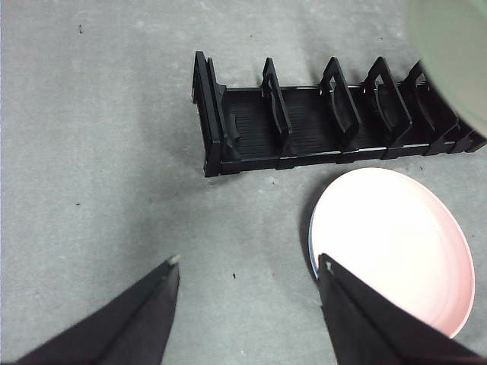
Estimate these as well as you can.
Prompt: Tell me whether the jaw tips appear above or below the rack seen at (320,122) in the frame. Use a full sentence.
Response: The jaw tips appear below the rack seen at (320,122) in the frame.

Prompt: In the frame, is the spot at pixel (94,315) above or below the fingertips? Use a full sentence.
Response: In the frame, the spot at pixel (94,315) is below the fingertips.

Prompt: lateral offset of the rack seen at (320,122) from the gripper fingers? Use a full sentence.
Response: To line the gripper up with the rack seen at (320,122), it needs to move 9.5 centimeters to the right.

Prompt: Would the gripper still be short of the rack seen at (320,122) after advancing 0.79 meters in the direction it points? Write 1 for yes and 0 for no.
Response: 0

